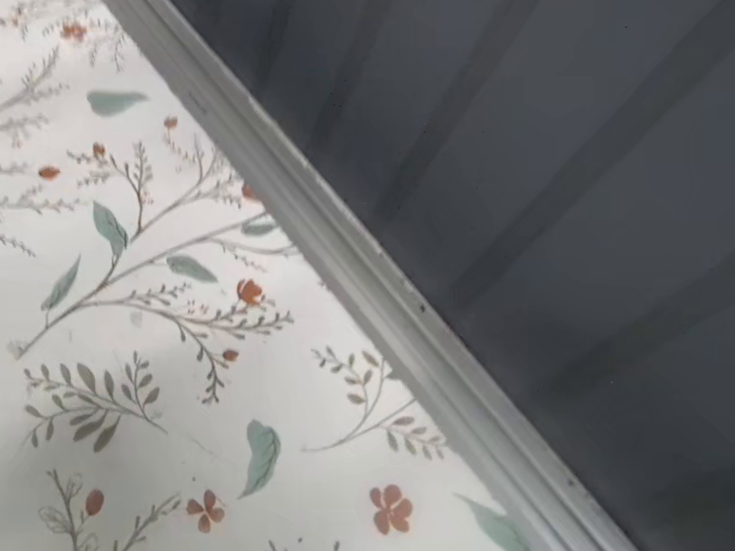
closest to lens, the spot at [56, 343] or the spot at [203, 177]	the spot at [56, 343]
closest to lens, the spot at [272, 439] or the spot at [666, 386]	the spot at [272, 439]
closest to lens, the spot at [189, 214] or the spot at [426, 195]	the spot at [189, 214]
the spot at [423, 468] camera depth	25cm
